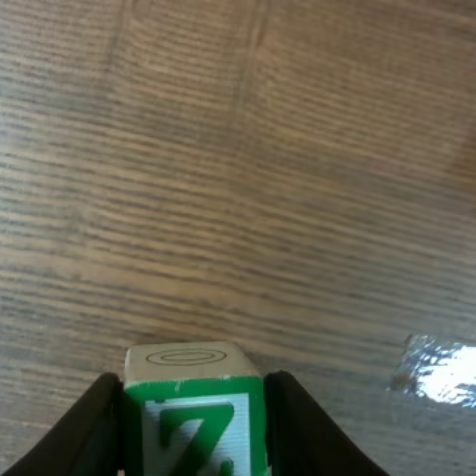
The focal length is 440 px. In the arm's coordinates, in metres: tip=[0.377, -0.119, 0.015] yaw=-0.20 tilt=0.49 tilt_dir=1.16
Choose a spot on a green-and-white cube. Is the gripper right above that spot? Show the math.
Green-and-white cube: pixel (194, 401)
Where the gripper would land: (192, 397)
Error right in the image ≈ -0.001 m
Error up in the image ≈ 0.003 m
Image right, in the arm's axes = (cos(yaw), sin(yaw)) = (cos(-0.20), sin(-0.20)) = (0.980, -0.199)
Image up, in the arm's axes = (-sin(yaw), cos(yaw)) = (0.199, 0.980)
Move = error right * image right + error up * image up = -0.001 * (0.980, -0.199) + 0.003 * (0.199, 0.980) = (0.000, 0.003) m
Target = tip + move = (0.377, -0.119) + (0.000, 0.003) = (0.377, -0.116) m
Distance to move = sqrt(0.000^2 + 0.003^2) = 0.003 m
Lined up (within 0.02 m)? 0.003 < 0.02, so yes
